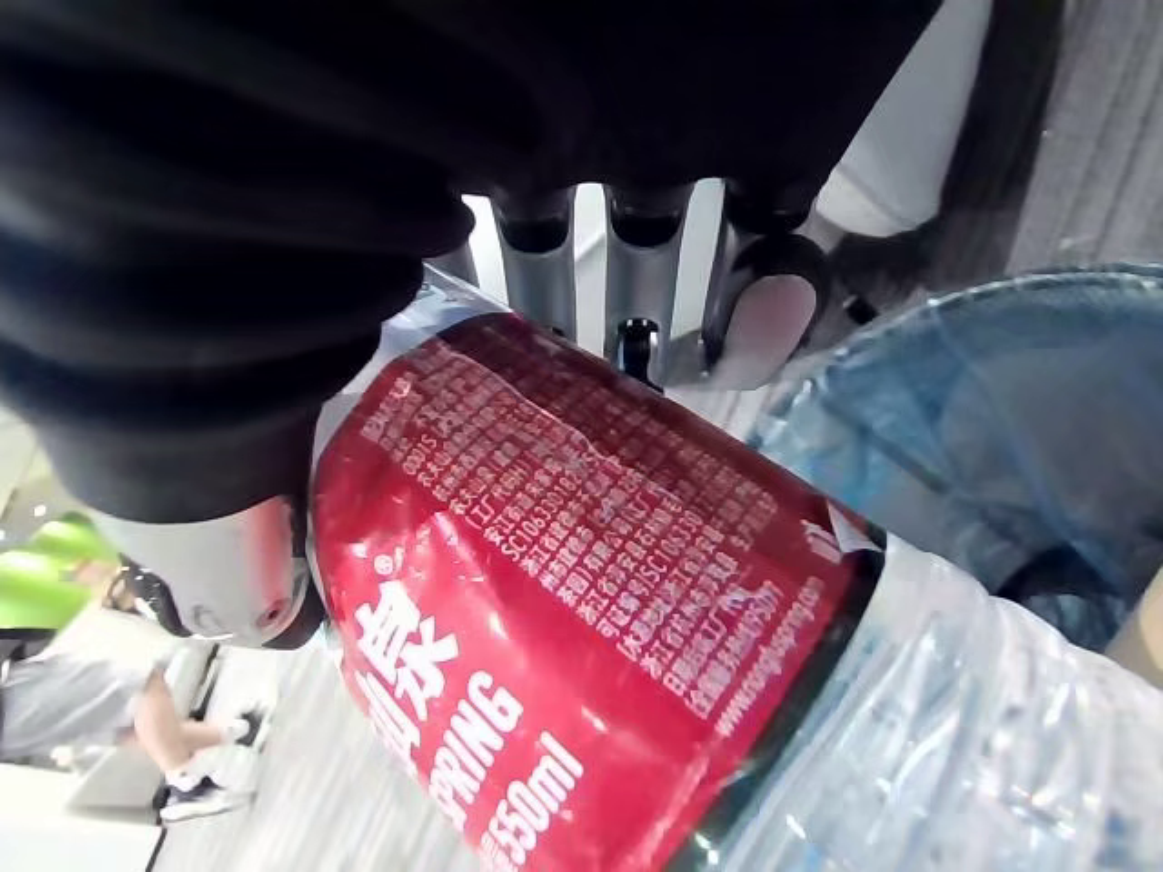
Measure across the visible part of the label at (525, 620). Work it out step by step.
True span ≈ 6.5 cm
Endpoints: (424, 783), (665, 398)
Apparent span = √((665 − 424)² + (783 − 398)²) = 454 px
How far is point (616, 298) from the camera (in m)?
0.129
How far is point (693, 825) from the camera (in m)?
0.065
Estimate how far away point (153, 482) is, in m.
0.068
